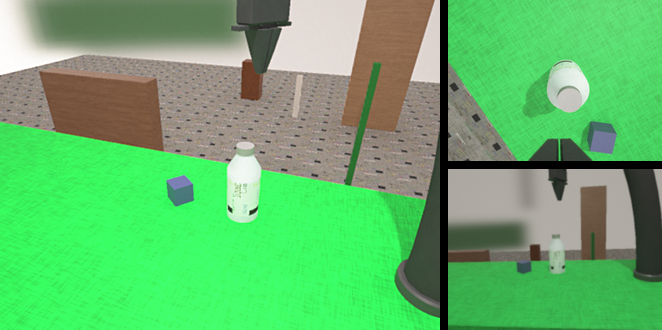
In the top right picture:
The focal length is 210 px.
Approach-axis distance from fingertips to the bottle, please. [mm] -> 129
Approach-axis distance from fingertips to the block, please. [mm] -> 220
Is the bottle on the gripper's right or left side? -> right
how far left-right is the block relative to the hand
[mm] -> 78 right
